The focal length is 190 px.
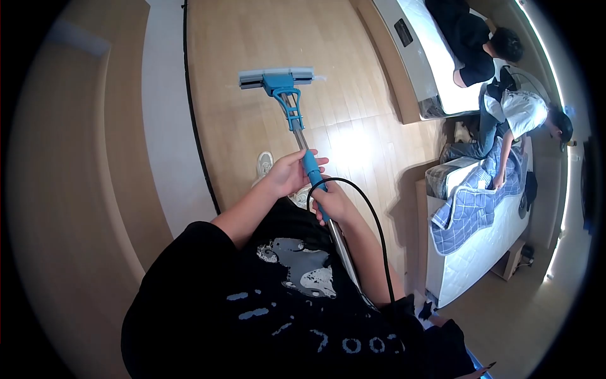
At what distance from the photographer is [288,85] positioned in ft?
1.940

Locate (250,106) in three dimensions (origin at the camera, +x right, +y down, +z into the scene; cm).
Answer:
(-36.3, -57.5, 128.5)

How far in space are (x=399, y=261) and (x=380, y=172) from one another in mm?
937

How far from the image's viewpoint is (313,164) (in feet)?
1.460

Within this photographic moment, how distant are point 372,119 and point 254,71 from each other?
105.1 cm

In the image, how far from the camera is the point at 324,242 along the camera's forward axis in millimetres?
351

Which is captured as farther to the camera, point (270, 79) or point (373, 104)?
point (373, 104)

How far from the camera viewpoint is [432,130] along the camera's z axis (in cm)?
146.7

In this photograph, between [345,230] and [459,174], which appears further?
[459,174]

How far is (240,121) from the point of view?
1.308m

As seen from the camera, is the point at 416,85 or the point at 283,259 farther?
the point at 416,85

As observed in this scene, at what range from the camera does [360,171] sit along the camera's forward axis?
4.715ft

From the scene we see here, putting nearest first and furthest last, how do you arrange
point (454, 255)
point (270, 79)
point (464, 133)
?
point (270, 79) < point (454, 255) < point (464, 133)

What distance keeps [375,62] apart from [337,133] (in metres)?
0.744

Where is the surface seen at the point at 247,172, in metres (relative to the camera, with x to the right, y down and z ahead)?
(-0.375, -0.095, 1.332)

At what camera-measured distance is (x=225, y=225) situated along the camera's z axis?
365mm

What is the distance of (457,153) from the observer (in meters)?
1.300

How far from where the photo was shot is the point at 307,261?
12.84 inches

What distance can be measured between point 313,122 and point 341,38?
0.813m

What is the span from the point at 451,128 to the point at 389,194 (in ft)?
3.262

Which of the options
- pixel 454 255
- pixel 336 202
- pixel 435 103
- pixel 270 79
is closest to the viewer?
pixel 336 202

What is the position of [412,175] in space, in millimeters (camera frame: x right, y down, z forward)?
(956, -91, 1476)

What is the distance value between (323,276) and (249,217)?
19.4cm
